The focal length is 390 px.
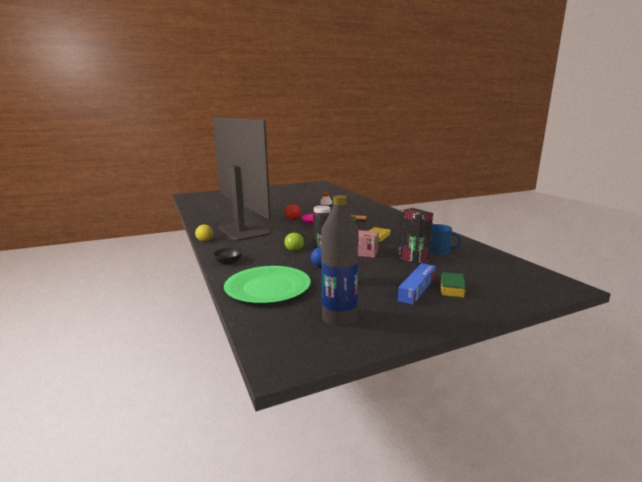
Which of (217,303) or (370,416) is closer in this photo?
(217,303)

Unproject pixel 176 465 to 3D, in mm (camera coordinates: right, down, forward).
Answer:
(-509, 788, 1386)

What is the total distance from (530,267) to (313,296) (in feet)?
2.416

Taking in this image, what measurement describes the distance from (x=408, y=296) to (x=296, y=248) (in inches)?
20.01

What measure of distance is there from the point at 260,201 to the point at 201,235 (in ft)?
0.919

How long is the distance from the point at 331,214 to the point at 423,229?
1.615 feet

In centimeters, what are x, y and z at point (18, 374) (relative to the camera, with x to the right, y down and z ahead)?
(-143.1, 63.3, 186.9)

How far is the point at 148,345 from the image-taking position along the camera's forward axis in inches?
82.03

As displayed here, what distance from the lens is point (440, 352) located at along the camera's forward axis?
0.893 meters

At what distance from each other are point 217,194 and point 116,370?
109.7 cm

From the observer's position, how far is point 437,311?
1026mm

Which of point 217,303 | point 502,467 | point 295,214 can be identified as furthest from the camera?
point 295,214

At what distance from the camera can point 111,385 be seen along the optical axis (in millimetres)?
1792

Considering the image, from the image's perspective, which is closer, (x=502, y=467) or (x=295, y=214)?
(x=502, y=467)

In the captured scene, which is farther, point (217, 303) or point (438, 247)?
point (438, 247)

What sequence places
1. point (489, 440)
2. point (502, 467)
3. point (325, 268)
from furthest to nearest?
point (489, 440), point (502, 467), point (325, 268)

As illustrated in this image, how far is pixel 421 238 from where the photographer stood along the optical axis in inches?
51.00

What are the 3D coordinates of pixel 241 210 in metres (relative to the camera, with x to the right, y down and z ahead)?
(-0.331, -0.128, 1.639)

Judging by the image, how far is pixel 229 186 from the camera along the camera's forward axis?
1.743 m

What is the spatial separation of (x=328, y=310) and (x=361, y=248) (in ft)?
1.552

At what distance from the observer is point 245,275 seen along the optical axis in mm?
1229

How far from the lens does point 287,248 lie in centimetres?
144.7

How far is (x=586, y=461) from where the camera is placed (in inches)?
54.45
